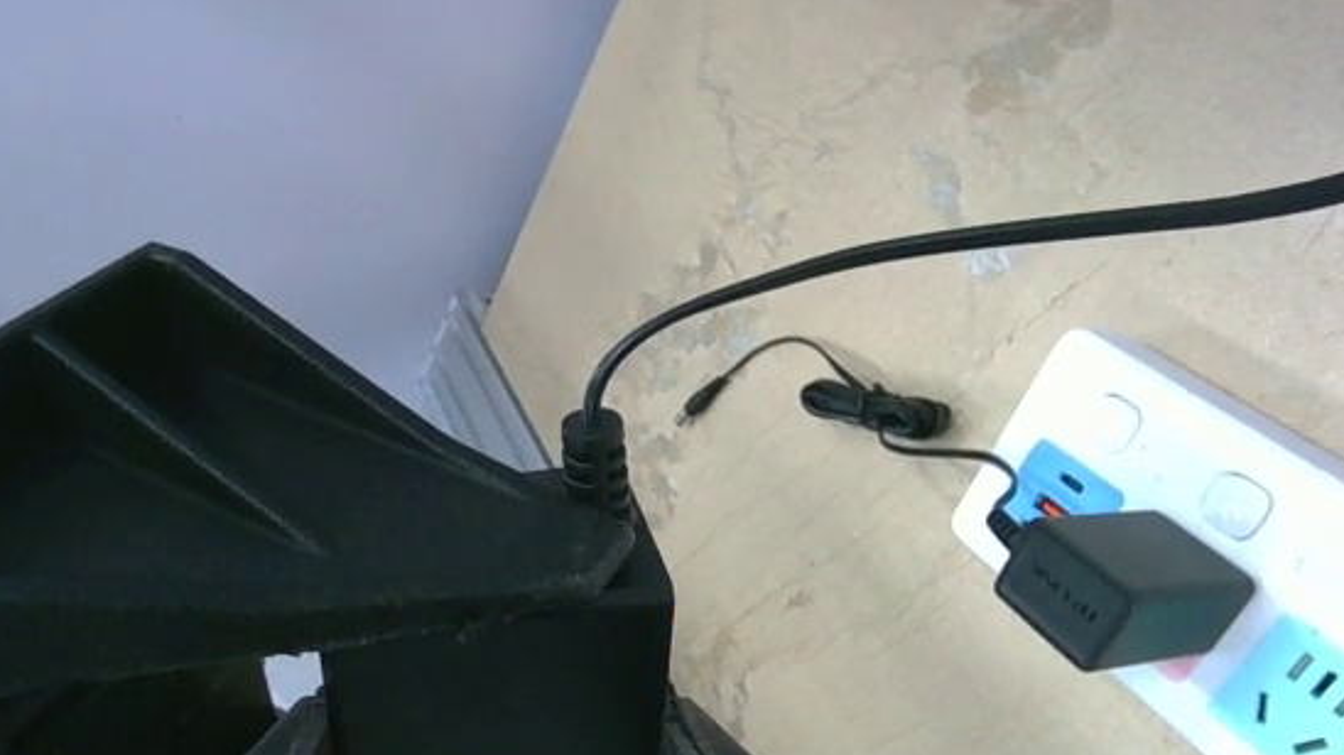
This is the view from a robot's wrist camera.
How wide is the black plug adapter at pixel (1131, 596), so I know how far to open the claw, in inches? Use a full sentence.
In reality, the black plug adapter at pixel (1131, 596) is 2.3 in wide.
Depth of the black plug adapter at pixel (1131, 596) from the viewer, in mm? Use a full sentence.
From the viewpoint of this photo, the black plug adapter at pixel (1131, 596) is 252 mm away.
